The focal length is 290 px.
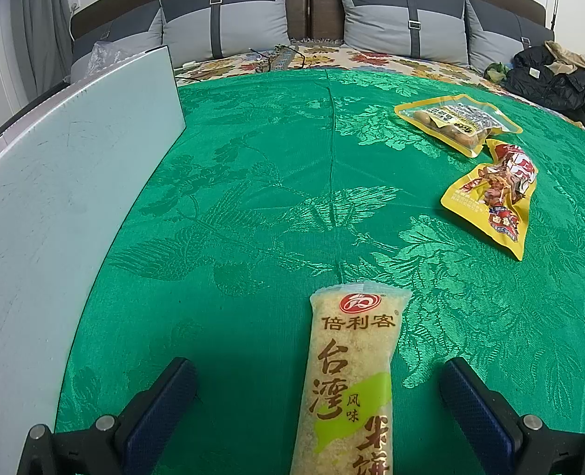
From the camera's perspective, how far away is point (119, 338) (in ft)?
0.398

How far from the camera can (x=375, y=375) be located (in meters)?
0.085

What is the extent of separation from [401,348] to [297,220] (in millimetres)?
92

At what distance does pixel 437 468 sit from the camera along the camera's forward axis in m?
0.071

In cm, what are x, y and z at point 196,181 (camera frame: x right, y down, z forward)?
(-7.3, -4.4, 20.7)

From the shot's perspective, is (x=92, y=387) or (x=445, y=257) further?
(x=445, y=257)

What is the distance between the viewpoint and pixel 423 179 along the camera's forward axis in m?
0.193

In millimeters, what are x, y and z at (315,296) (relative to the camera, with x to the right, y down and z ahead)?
(10, 25, 121)

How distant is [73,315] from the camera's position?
125 mm

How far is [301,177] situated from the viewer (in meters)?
0.199

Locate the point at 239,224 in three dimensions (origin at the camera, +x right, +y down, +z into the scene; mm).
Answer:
(-31, -8, 170)

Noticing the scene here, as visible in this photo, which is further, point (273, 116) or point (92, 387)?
point (273, 116)

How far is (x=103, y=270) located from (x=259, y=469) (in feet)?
0.482

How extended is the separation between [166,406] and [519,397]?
0.146m

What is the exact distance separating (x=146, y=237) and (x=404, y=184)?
0.581 feet

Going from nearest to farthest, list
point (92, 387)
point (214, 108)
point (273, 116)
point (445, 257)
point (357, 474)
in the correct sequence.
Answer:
point (357, 474) < point (92, 387) < point (445, 257) < point (273, 116) < point (214, 108)

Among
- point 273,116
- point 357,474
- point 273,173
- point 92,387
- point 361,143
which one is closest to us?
point 357,474

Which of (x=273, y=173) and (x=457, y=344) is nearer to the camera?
(x=457, y=344)

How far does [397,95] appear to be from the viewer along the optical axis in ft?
1.099

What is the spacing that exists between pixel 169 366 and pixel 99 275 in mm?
99

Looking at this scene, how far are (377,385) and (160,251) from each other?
0.456 ft

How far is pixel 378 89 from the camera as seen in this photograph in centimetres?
35.0

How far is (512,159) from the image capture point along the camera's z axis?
0.182 meters
